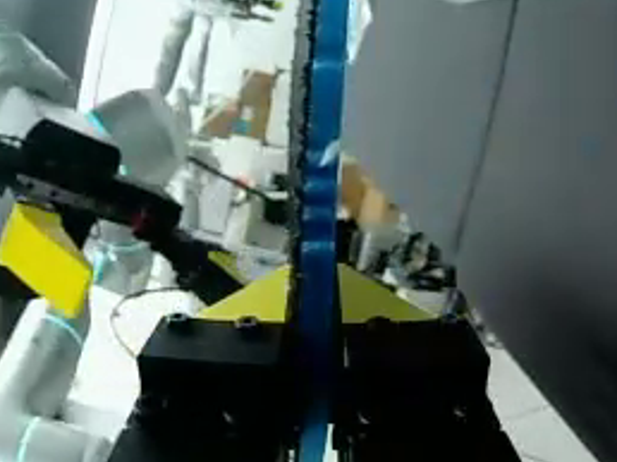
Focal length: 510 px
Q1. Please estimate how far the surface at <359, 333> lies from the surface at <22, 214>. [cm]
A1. 12.4 centimetres.

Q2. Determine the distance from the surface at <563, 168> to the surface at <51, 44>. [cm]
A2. 493.4 centimetres.

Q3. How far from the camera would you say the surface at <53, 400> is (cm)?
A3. 52.2 centimetres.

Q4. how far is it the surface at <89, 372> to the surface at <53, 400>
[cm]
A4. 532.2 centimetres.

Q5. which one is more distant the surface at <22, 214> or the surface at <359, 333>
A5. The surface at <22, 214>.

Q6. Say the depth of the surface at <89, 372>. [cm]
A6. 518.4 centimetres.

